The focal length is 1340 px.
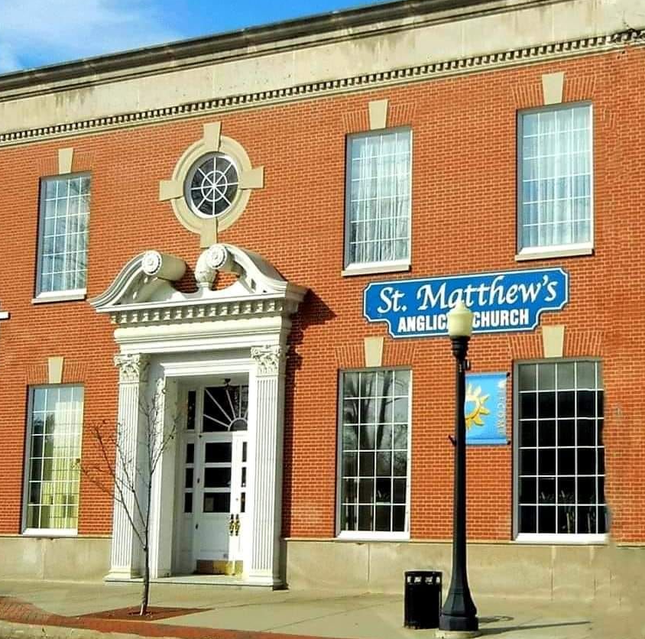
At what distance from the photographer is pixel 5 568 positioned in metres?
24.1

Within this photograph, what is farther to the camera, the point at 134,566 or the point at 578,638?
the point at 134,566

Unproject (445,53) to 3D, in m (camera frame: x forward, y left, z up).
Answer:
(21.06, -1.95, 4.21)

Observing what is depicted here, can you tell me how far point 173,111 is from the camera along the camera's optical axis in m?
23.7

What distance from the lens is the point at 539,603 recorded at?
1871 centimetres

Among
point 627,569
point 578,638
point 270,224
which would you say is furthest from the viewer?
point 270,224

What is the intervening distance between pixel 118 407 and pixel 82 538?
2.36m

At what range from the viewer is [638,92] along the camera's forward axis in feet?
63.8

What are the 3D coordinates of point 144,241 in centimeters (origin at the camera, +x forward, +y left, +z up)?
(2369, 315, 139)

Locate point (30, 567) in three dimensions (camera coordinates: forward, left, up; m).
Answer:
(23.81, 5.17, -4.40)

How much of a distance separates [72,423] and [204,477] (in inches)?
113

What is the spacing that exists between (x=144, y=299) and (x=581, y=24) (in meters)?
8.65

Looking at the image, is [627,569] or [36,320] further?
[36,320]

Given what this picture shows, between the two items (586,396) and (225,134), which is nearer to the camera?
(586,396)

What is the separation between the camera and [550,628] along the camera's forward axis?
16211 mm

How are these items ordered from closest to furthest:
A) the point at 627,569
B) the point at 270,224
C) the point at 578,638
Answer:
the point at 578,638
the point at 627,569
the point at 270,224

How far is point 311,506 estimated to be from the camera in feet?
69.7

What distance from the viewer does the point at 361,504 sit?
68.9 feet

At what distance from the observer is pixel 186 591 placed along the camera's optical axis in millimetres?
21510

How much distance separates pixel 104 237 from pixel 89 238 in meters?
0.37

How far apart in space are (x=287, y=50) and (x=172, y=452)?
7.09 meters

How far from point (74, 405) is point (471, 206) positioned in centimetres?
830

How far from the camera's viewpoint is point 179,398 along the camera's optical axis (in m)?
23.3
